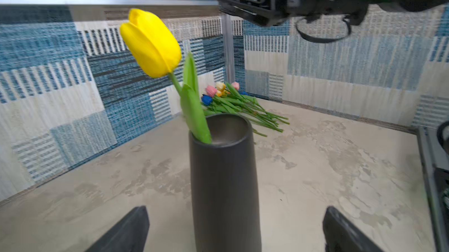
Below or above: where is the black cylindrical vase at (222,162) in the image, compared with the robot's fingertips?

above

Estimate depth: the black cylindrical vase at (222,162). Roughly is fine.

0.19 m

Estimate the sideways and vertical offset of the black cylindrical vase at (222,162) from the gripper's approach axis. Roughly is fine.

0.01 m left / 0.04 m down

